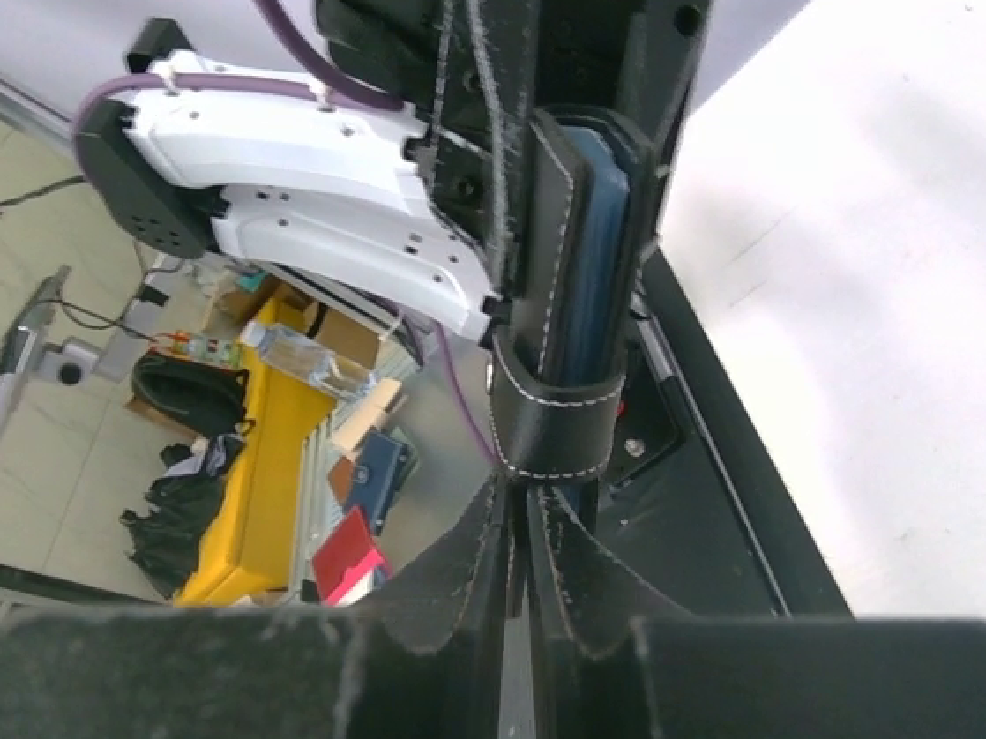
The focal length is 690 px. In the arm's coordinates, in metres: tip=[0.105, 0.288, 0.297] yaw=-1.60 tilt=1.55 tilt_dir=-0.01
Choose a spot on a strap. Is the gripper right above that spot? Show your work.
Strap: pixel (558, 429)
Spot straight below the gripper: (980, 714)
Error right in the picture ≈ 0.023 m (measured in the arm's xy plane; from this camera angle, the point appears left of the landing spot)
Error up in the picture ≈ -0.002 m
Picture right, in the arm's axes = (cos(yaw), sin(yaw)) = (cos(-1.60), sin(-1.60)) = (-0.029, -1.000)
Picture up, in the arm's axes = (-sin(yaw), cos(yaw)) = (1.000, -0.029)
Move = error right * picture right + error up * picture up = 0.023 * (-0.029, -1.000) + (-0.002) * (1.000, -0.029) = (-0.003, -0.023) m
New position = tip + move = (0.105, 0.288) + (-0.003, -0.023) = (0.102, 0.265) m
Distance to move = sqrt((-0.003)^2 + (-0.023)^2) = 0.023 m
Lined up (within 0.02 m)? 0.023 >= 0.02, so no
